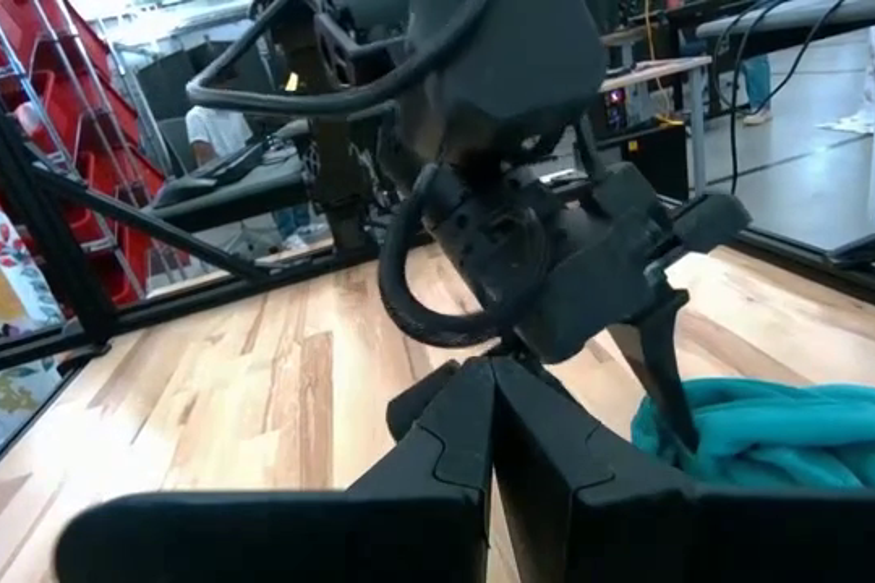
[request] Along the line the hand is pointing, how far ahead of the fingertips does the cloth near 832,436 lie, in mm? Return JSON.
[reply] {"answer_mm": 108}
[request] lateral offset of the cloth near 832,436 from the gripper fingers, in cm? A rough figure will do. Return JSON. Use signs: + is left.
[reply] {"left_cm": -17}
